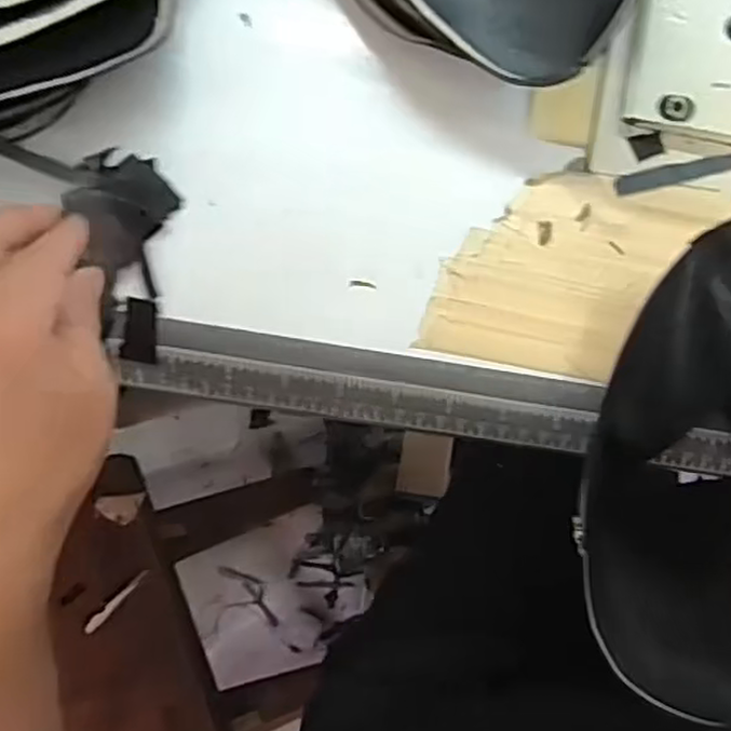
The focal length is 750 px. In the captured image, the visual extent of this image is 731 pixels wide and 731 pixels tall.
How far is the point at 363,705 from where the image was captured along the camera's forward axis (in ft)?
1.48

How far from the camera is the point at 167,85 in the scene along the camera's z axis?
387 millimetres

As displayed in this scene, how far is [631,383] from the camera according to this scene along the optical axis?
0.32m

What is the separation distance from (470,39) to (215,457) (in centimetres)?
86.2

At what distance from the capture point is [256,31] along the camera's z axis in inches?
15.31

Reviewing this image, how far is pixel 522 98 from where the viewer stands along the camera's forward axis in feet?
1.20

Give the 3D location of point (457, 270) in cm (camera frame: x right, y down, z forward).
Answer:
(4.6, -4.3, 35.3)

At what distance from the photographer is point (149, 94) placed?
1.271ft

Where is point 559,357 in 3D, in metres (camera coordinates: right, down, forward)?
(0.093, -0.003, 0.339)

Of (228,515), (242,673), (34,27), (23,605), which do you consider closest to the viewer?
(23,605)

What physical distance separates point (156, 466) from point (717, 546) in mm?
871

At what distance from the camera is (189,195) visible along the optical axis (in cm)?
37.4

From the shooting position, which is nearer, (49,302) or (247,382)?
(49,302)

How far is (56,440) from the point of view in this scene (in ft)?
1.01

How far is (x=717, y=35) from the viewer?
33.4 cm

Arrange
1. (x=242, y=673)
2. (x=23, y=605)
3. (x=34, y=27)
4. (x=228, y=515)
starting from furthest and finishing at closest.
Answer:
(x=242, y=673) → (x=228, y=515) → (x=34, y=27) → (x=23, y=605)

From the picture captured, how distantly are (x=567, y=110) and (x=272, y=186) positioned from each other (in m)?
0.14

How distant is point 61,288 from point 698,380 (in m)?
0.27

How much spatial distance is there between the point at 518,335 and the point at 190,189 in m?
0.16

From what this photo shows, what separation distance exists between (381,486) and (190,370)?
693mm

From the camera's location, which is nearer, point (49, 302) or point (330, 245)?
point (49, 302)

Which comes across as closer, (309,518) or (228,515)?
(228,515)

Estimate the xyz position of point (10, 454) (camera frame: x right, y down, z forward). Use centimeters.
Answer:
(-12.1, 3.4, 30.1)
